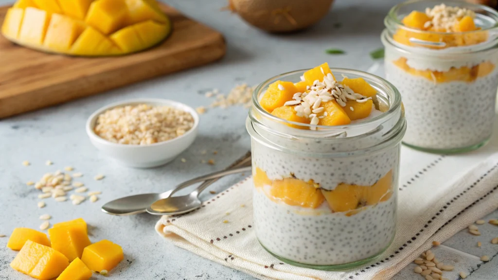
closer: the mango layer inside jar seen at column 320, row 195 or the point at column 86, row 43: the mango layer inside jar seen at column 320, row 195
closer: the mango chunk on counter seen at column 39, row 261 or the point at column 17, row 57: the mango chunk on counter seen at column 39, row 261
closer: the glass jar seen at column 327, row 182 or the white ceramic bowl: the glass jar
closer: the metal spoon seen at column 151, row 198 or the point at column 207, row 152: the metal spoon seen at column 151, row 198
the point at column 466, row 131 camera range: 23 inches
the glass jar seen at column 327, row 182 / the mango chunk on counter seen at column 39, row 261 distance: 7 inches
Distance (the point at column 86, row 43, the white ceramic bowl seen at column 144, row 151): 8 inches
